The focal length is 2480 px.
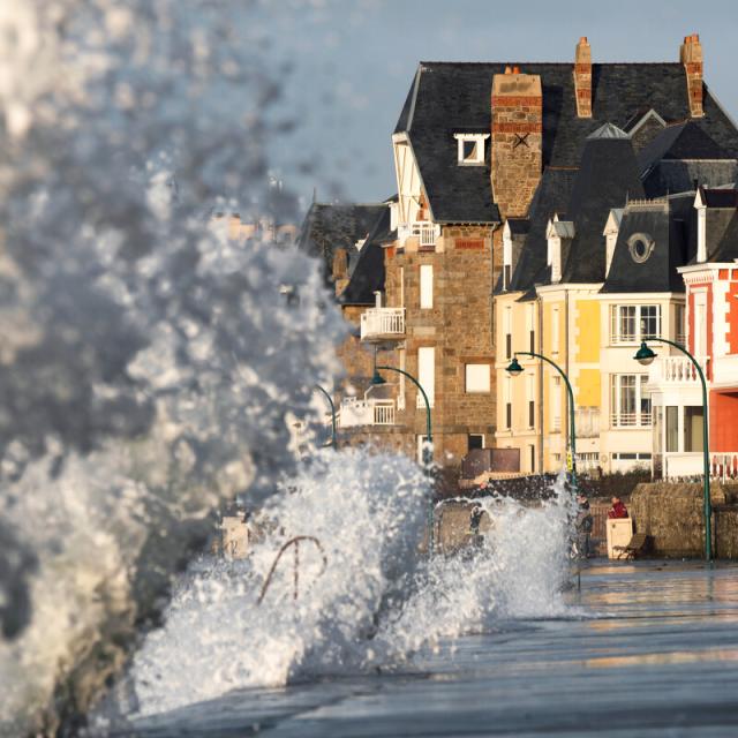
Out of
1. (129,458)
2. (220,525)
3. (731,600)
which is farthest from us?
(731,600)

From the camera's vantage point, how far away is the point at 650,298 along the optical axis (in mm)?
78562

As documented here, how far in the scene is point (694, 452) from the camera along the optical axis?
69250 millimetres

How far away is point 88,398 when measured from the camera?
12.0 meters

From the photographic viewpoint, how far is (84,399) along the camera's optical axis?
11.9 m

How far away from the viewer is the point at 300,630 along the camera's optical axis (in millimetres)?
25016

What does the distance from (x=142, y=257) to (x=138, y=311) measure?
19.4 inches

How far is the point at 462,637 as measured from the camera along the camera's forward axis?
31.3 meters

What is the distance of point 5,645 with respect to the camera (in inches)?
669

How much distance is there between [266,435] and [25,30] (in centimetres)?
700

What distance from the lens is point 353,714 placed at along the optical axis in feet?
67.1

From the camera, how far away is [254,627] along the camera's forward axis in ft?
81.7

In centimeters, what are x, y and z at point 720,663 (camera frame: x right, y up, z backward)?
(349, -293, -2469)

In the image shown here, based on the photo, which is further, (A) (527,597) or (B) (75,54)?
(A) (527,597)

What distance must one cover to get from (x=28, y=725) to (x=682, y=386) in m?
53.6

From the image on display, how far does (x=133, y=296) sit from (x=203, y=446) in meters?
3.73

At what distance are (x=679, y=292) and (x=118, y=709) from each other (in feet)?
197

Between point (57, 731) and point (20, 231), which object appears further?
point (57, 731)

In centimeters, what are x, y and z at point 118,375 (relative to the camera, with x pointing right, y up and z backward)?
(-125, -3, -1240)

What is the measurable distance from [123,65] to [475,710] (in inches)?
388

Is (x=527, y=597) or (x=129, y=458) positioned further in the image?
(x=527, y=597)

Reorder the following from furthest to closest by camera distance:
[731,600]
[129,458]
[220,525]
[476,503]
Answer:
[476,503], [731,600], [220,525], [129,458]

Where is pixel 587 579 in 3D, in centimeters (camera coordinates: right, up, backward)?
(425, -409, -4825)
